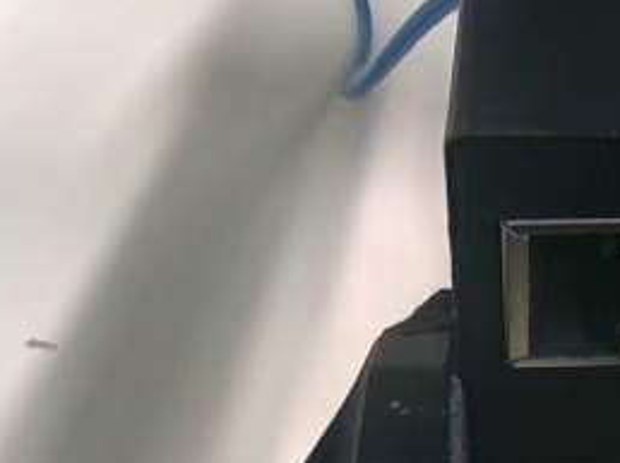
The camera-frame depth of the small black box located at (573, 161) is 68 mm.
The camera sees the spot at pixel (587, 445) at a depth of 78 mm.
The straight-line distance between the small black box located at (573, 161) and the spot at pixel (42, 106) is 232 mm.
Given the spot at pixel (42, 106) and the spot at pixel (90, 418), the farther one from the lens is the spot at pixel (42, 106).
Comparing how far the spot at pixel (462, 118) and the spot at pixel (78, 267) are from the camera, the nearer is the spot at pixel (462, 118).
